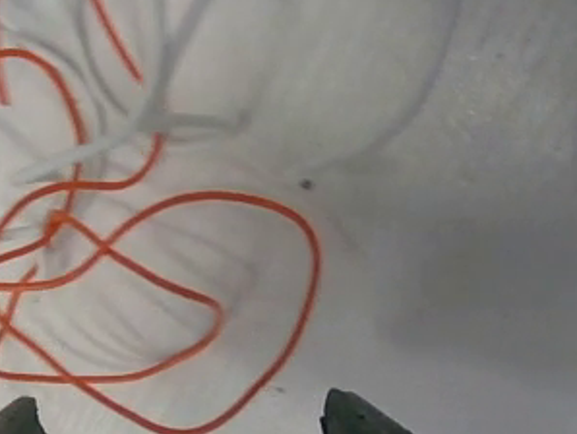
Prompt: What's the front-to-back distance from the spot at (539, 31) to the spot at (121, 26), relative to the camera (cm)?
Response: About 3.2 centimeters further away.

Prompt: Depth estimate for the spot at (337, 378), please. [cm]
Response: About 16.5 centimeters from the camera.

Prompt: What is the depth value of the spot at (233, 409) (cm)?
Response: It's roughly 17.7 centimeters from the lens.

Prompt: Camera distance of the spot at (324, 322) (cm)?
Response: 16.4 centimeters, roughly.

